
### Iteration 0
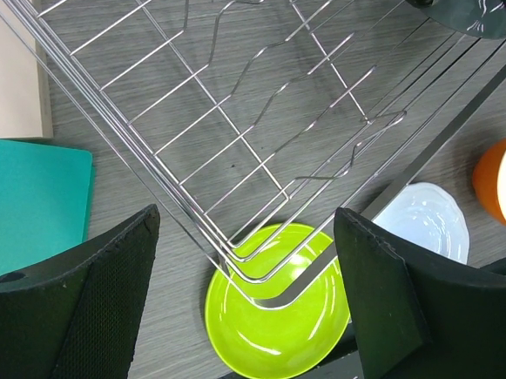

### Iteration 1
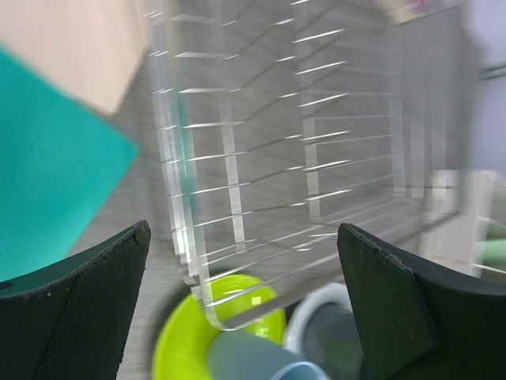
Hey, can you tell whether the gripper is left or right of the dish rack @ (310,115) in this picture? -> Left
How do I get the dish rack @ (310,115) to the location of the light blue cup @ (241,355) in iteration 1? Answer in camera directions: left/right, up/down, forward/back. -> Left: 8.4 cm, then down: 24.7 cm, then back: 12.3 cm
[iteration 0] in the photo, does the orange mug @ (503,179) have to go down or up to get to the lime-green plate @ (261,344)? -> Down
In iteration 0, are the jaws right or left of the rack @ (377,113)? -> Left
